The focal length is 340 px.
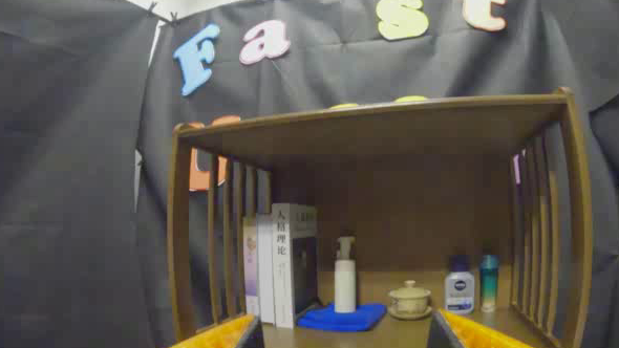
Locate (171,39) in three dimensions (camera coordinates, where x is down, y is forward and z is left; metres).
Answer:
(-0.800, 1.524, 0.739)

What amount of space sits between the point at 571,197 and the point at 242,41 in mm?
1428

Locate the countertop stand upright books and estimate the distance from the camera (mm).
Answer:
[283,264], 589 mm

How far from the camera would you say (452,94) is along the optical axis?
3.493ft

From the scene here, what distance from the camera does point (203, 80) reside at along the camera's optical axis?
1383mm

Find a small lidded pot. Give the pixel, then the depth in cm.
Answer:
[408,300], 57.3 cm

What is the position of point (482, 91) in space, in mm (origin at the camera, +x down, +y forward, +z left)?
(-340, 1045, -597)

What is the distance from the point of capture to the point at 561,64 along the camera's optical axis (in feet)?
3.007

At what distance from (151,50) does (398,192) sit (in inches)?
56.70

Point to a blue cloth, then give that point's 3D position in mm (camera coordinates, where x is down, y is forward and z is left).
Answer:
(340,318), at (313, 585, -52)

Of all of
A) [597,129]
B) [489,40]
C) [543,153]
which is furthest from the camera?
[489,40]

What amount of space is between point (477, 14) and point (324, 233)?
115.2 centimetres

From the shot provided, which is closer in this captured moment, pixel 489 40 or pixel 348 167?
pixel 348 167

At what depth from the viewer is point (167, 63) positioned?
144.9 centimetres

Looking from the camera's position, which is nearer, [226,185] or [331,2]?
[226,185]

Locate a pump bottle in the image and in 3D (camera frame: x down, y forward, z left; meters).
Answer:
(345, 276), at (0.235, 0.646, -0.069)

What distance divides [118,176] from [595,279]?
170.9cm

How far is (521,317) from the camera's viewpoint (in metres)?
0.462

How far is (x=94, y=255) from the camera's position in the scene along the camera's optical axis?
1.004 metres

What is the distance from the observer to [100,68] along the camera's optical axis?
1150mm

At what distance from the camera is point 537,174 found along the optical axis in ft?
1.405
